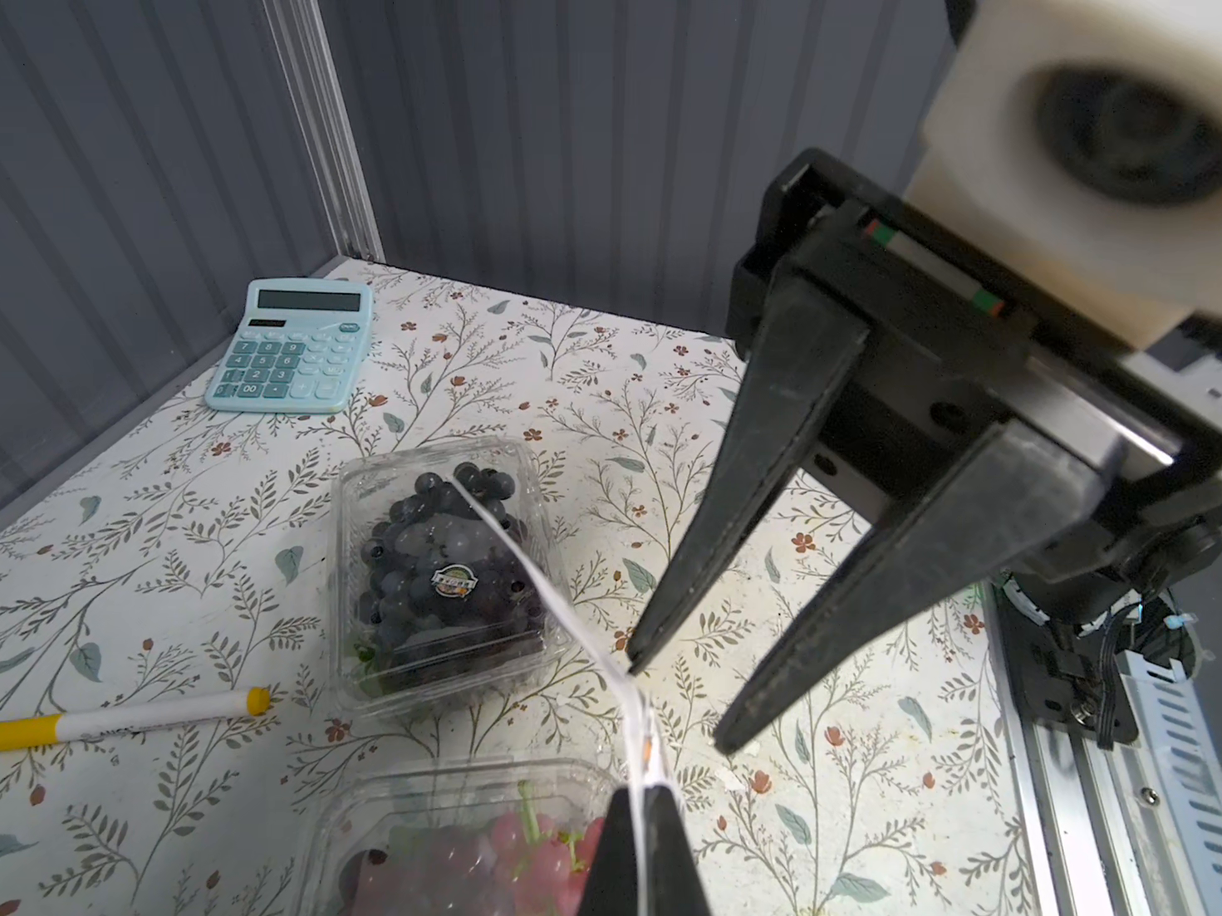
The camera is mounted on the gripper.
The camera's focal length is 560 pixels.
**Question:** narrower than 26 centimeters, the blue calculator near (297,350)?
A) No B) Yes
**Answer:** B

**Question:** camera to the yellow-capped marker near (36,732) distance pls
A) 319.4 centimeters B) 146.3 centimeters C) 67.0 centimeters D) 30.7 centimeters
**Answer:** D

